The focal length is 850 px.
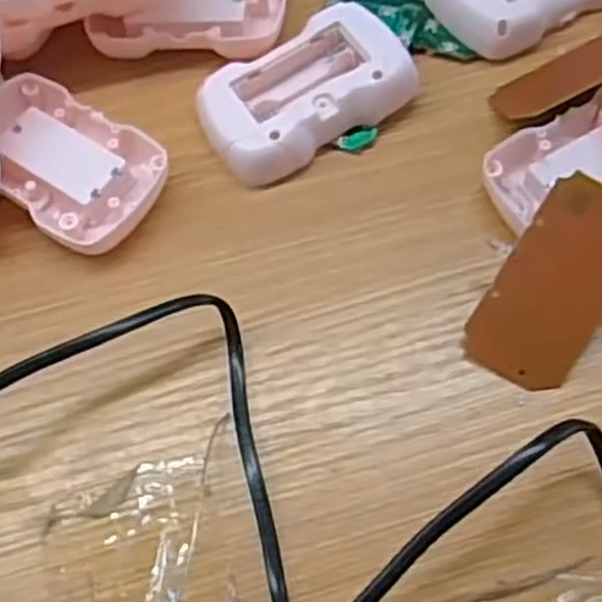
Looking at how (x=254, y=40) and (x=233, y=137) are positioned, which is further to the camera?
(x=254, y=40)

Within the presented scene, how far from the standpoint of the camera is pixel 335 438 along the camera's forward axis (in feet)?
0.970

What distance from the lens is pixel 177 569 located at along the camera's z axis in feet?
0.912

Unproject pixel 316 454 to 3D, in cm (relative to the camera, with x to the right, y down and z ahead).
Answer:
(0.5, 5.2, 29.4)

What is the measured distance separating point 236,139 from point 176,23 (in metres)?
0.072

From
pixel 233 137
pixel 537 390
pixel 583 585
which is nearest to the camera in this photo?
pixel 583 585

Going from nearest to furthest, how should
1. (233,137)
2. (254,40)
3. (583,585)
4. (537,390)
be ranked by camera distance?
(583,585), (537,390), (233,137), (254,40)

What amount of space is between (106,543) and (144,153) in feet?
0.493

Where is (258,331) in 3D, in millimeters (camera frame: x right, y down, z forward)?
(-16, 11, 315)

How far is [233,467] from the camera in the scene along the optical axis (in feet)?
0.957

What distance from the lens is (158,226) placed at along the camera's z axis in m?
0.338

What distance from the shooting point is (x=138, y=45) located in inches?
14.49

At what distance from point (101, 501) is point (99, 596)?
0.030 meters

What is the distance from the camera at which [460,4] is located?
1.185ft

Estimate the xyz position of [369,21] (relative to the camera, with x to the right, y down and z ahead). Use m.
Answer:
(0.028, -0.117, 0.349)

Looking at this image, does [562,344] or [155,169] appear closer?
[562,344]

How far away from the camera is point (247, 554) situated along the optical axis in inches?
10.95

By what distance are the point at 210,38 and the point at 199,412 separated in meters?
0.165

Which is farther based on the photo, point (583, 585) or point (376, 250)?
point (376, 250)

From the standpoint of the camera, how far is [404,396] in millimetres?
301

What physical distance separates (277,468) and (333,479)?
1.9 centimetres

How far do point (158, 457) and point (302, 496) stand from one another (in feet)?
0.168

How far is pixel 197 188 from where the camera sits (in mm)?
346
